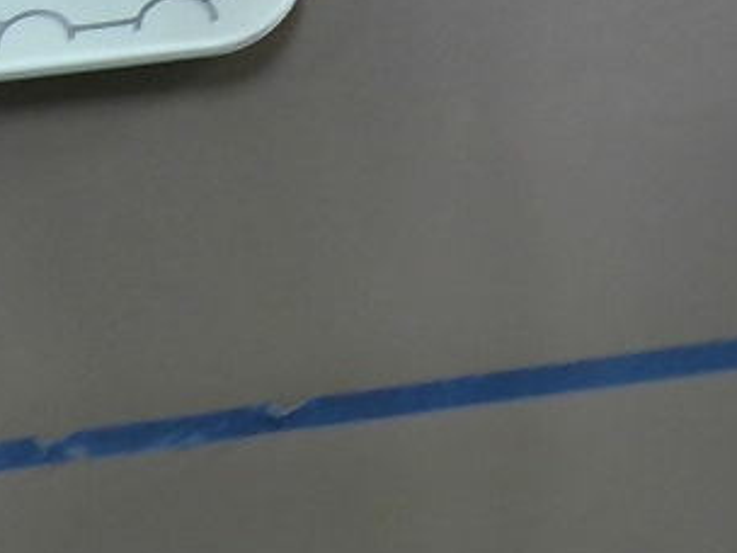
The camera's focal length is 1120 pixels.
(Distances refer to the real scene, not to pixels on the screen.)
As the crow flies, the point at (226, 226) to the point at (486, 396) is 10.3 cm.
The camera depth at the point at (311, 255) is 37.2 cm.
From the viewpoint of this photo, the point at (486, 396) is 36.0 cm away.
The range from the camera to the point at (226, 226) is 37.7 cm.
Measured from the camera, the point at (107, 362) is 37.8 cm away.
